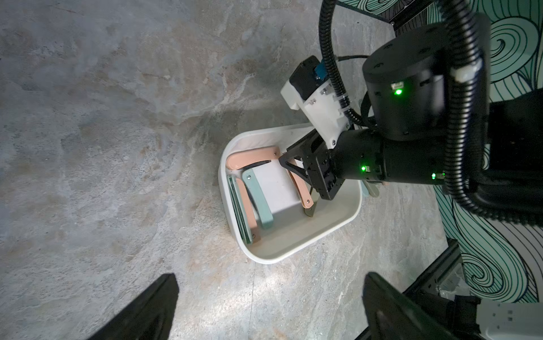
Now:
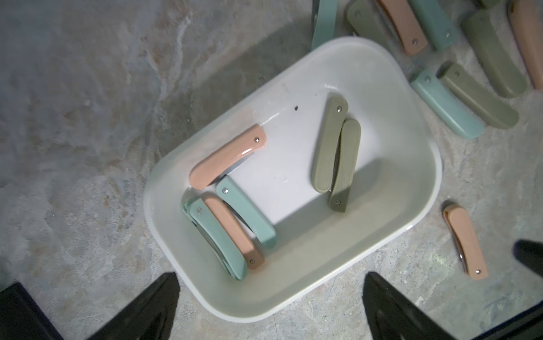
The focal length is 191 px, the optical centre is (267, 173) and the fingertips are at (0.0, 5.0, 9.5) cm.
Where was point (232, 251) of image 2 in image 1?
[247, 220]
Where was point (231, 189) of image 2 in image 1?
[252, 178]
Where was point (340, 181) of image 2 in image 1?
[312, 197]
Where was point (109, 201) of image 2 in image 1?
[147, 151]
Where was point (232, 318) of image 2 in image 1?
[254, 258]
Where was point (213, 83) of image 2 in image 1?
[257, 112]
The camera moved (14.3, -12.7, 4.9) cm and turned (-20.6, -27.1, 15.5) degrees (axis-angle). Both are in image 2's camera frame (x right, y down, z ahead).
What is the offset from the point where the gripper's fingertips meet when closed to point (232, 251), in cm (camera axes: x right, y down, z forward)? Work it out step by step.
In image 1: (247, 220)
Lens distortion: small
With the camera's turn undone = (247, 220) rotated by (20.6, 27.1, -15.5) degrees = (345, 141)
Disparity in x = 345 - 232 = 113 px
Pixels from centre = 345 - 267 = 78 px
Depth = (focal length · move right - pixels from centre · move ahead) / disparity = (191 · 14.3 - 78 · 4.9) / 113 = (2731.3 - 382.2) / 113 = 2349.1 / 113 = 20.8 cm
Right of the camera ≈ -3.8 cm
Down from the camera ≈ 8.0 cm
Offset = (right, down, depth) - fingertips = (-3.8, 8.0, 20.8) - (0.0, 5.0, 9.5) = (-3.8, 3.0, 11.3) cm
Would closing now pinch that exact spot? no
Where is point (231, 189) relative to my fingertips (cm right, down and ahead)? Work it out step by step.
In image 1: (252, 178)
Lens distortion: small
With the camera's turn undone = (252, 178) rotated by (20.6, 27.1, -15.5) degrees = (340, 95)
Disparity in x = 340 - 231 = 109 px
Pixels from centre = 340 - 267 = 73 px
Depth = (focal length · move right - pixels from centre · move ahead) / disparity = (191 · 14.3 - 73 · 4.9) / 109 = (2731.3 - 357.7) / 109 = 2373.6 / 109 = 21.8 cm
Right of the camera = (x - centre x) · depth / focal length = (231 - 267) · 21.8 / 191 = -4.1 cm
Down from the camera = (y - centre y) · depth / focal length = (189 - 173) · 21.8 / 191 = 1.8 cm
Offset = (right, down, depth) - fingertips = (-4.1, 1.8, 21.8) - (0.0, 5.0, 9.5) = (-4.1, -3.2, 12.3) cm
Would closing now pinch that exact spot? no
